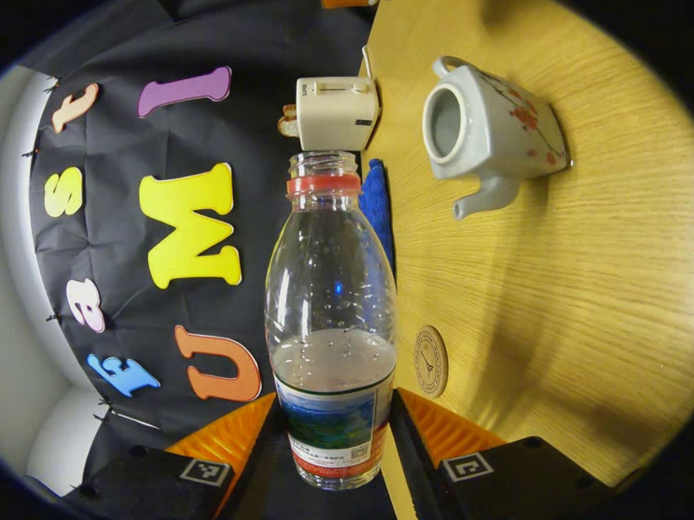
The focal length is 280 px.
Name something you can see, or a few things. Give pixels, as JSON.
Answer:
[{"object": "water bottle", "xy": [330, 327]}]

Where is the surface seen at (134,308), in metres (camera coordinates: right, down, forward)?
(-0.639, 0.152, 0.624)

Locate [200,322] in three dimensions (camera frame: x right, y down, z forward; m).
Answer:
(-0.388, 0.182, 0.630)

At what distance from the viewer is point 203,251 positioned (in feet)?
1.979

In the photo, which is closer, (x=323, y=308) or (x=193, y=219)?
(x=323, y=308)

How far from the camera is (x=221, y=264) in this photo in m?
0.609

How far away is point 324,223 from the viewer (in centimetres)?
9.9

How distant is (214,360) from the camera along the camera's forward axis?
64.6cm

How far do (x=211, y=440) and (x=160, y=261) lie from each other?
68.3cm

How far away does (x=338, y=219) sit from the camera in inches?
3.93

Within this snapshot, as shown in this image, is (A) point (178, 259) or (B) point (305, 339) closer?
(B) point (305, 339)

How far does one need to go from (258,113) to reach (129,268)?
0.594m

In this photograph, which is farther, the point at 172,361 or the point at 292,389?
the point at 172,361

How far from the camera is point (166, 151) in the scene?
551 millimetres

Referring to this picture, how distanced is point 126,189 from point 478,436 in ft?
2.892

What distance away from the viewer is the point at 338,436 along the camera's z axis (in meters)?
0.091

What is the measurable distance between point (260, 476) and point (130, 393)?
111.1 cm

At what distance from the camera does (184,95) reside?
0.500 meters
